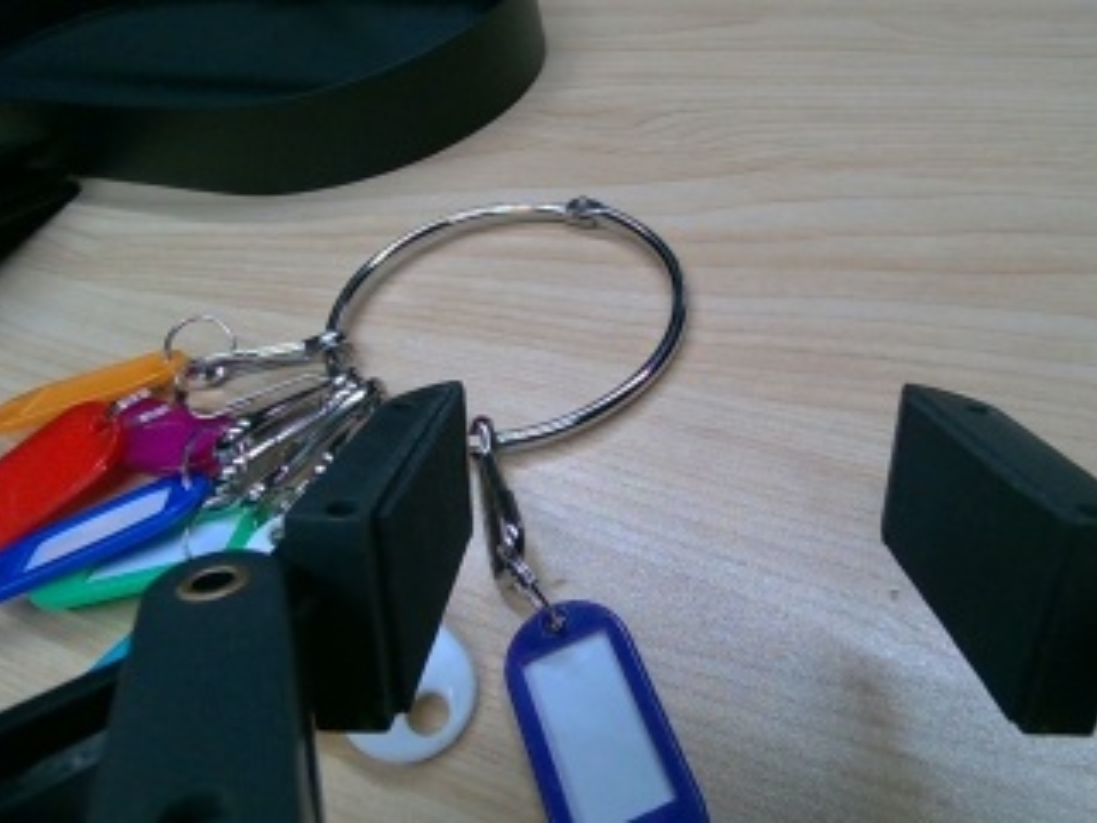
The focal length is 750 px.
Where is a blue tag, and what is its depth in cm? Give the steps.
Position in the image: (601, 704)
Edge pixels: (524, 748), (661, 703)
Apparent size = sqrt((661 - 524)**2 + (748 - 703)**2) = 144 px
Physical size ~ 2.2 cm
Distance from the camera = focal length * physical size / apparent size = 750 * 2.2 / 144 = 11.5 cm
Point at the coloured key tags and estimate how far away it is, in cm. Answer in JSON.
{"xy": [49, 498], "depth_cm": 15.3}
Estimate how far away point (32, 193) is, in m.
0.245
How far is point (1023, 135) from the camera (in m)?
0.205
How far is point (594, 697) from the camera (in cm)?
11.6
